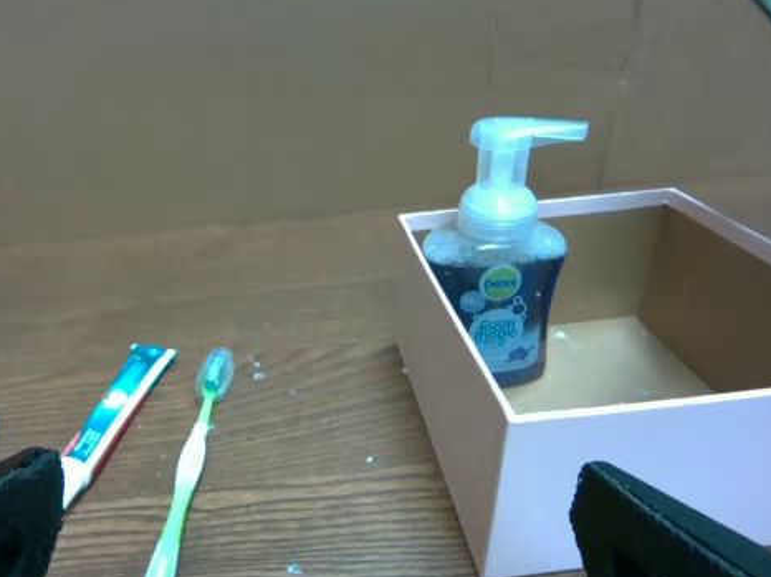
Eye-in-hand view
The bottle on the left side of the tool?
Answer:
nope
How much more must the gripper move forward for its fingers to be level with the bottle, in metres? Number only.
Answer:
0.209
